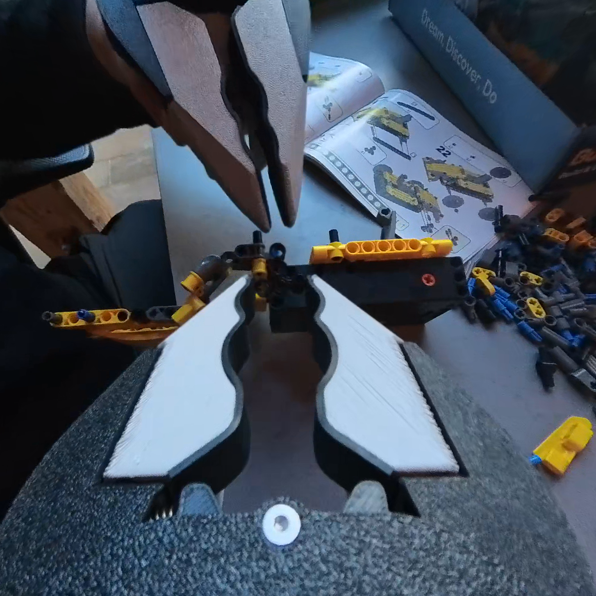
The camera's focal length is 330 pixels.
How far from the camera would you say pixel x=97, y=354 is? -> 254 millimetres
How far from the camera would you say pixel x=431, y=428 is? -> 72 millimetres
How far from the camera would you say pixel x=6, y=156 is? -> 297 millimetres
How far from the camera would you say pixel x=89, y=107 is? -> 254 millimetres
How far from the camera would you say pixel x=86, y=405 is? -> 225 millimetres
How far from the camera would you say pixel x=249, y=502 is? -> 179 millimetres
